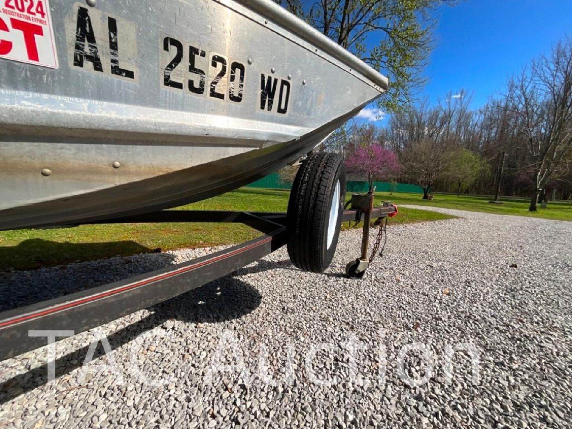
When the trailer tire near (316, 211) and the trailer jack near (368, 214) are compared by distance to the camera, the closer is the trailer tire.
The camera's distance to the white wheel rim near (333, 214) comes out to 6.0 feet.
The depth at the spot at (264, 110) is 4.0 feet.
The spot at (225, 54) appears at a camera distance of 3.5 feet.
